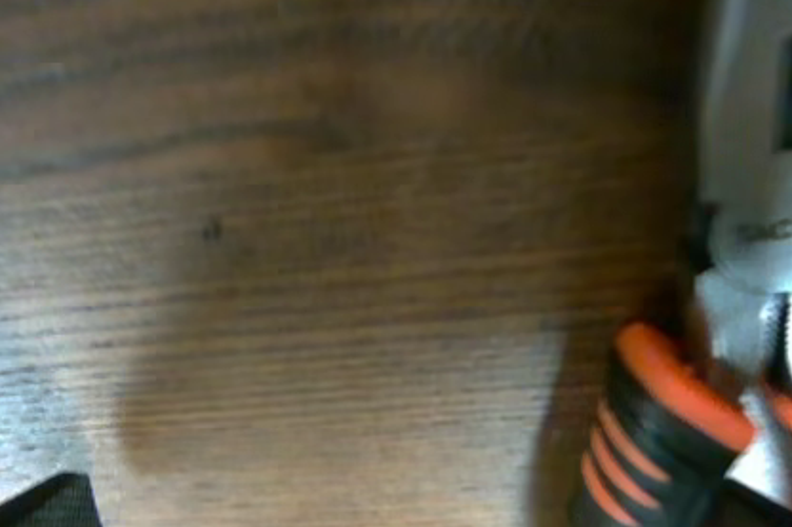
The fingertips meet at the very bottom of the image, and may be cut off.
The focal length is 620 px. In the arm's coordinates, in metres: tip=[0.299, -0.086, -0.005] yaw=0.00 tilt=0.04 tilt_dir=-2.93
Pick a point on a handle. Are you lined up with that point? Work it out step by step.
Handle: pixel (673, 434)
Spot straight below the gripper: (395, 476)
Offset right in the picture ≈ 0.034 m
Offset up in the picture ≈ 0.024 m
Picture right, in the arm's axes = (cos(yaw), sin(yaw)) = (cos(0.00), sin(0.00)) = (1.000, 0.000)
Picture up, in the arm's axes = (-sin(yaw), cos(yaw)) = (0.000, 1.000)
Move = offset right · picture right + offset up · picture up = 0.034 · (1.000, 0.000) + 0.024 · (0.000, 1.000) = (0.034, 0.024) m
Goal = tip + move = (0.299, -0.086) + (0.034, 0.024) = (0.333, -0.062) m
Distance to move = √(0.034² + 0.024²) = 0.042 m
Lined up (within 0.02 m)? 0.042 ≥ 0.02, so no
